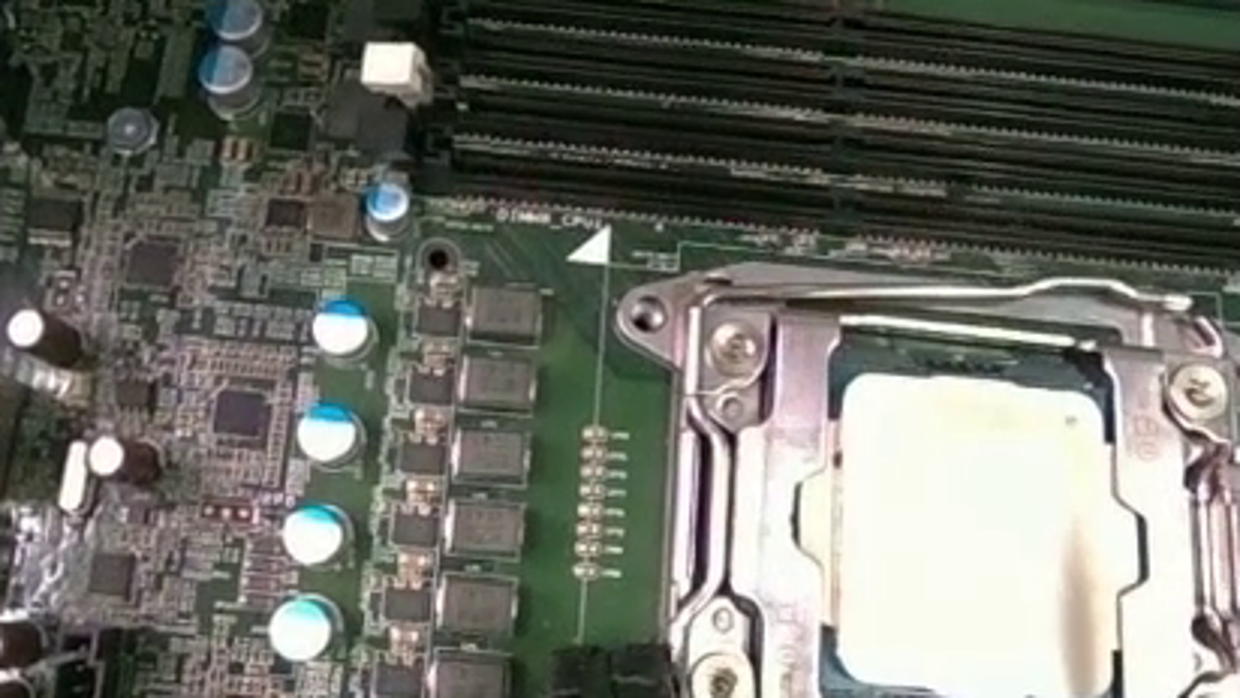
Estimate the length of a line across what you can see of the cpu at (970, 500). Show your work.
True size ≈ 4.4 cm
Endpoints: (957, 696), (979, 378)
Size in pixels = √((979 − 957)² + (696 − 378)²) = 319 px
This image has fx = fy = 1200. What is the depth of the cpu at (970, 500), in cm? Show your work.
Distance from the camera = focal length × true size / size in pixels = 1200 × 4.4 / 319 = 16.6 cm
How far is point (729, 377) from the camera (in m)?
0.17
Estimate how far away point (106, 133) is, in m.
0.18
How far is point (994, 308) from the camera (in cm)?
18.2
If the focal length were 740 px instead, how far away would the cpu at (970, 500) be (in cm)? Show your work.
Distance from the camera = focal length × true size / size in pixels = 740 × 4.4 / 319 = 10.2 cm
